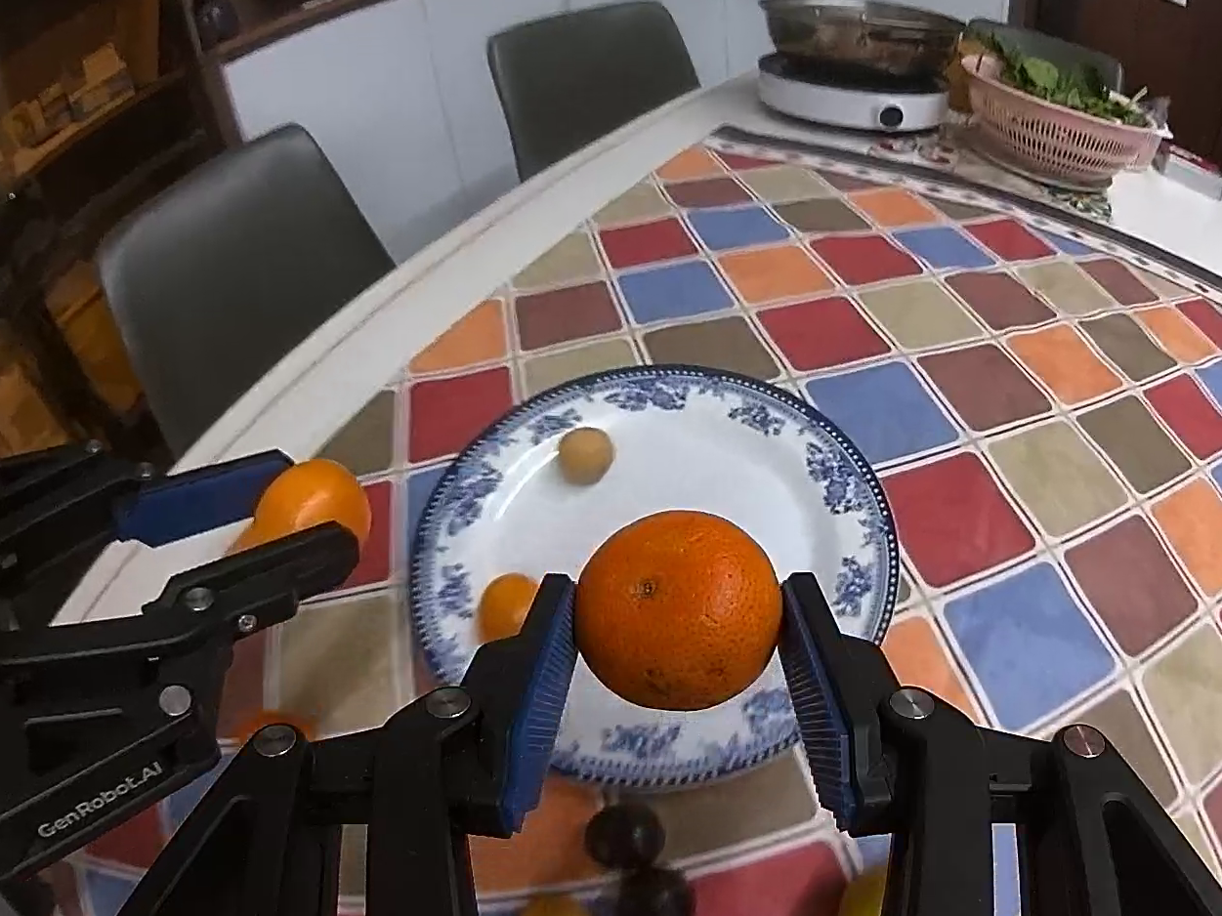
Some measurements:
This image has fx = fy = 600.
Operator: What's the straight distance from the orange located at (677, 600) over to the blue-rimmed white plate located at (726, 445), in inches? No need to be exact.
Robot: I'd say 8 inches.
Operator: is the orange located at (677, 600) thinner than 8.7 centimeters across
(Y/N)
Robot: Y.
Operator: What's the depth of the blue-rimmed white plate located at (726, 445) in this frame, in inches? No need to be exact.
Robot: About 12 inches from the camera.
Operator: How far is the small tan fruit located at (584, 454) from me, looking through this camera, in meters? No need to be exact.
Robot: 0.29 meters or so.
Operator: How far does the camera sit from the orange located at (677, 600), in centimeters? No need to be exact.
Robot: The camera is 10 centimeters from the orange located at (677, 600).
